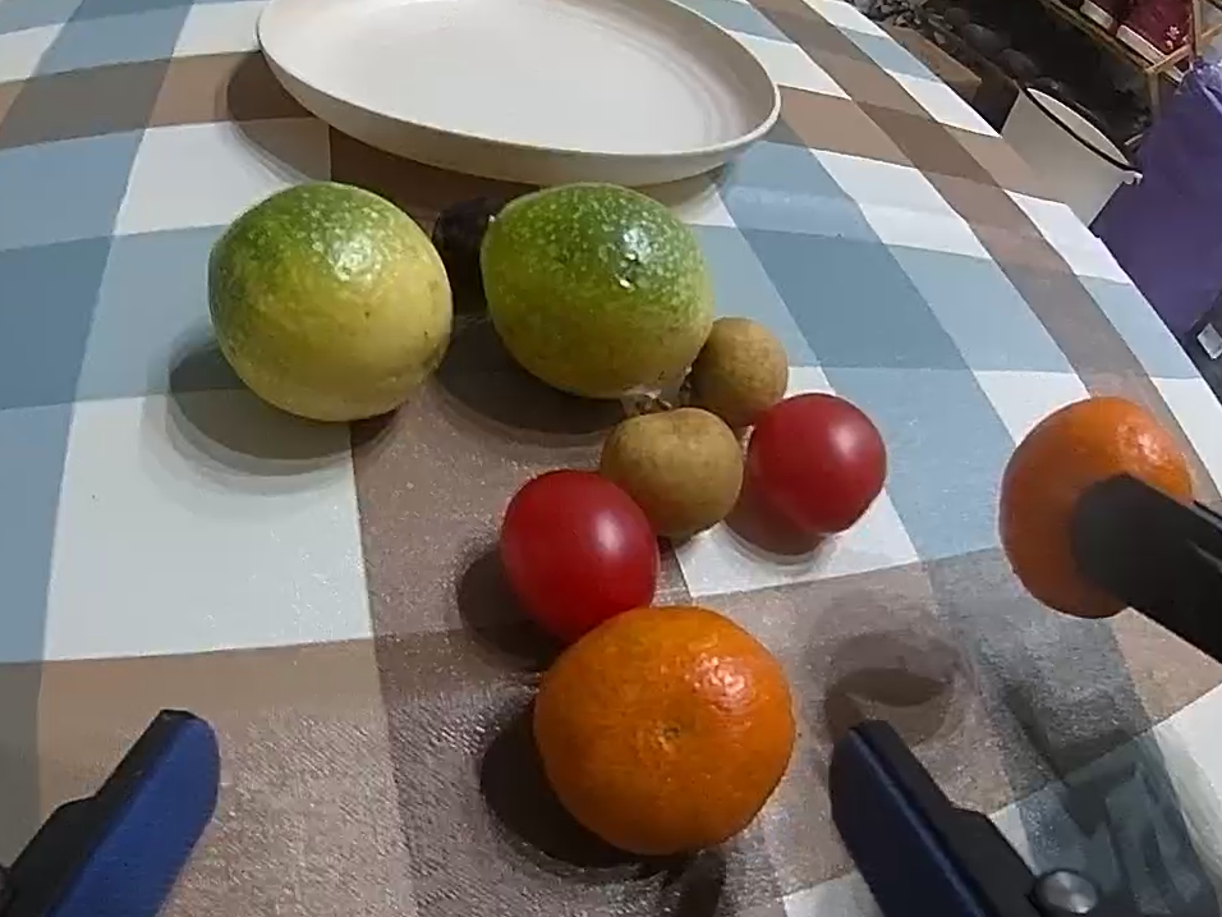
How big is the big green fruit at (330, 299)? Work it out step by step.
Real size ≈ 4.5 cm
Opposite edges: (246, 384), (411, 218)
Size in pixels = √((411 - 246)² + (384 - 218)²) = 234 px
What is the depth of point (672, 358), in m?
0.161
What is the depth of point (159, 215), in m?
0.202
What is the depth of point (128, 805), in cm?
8.0
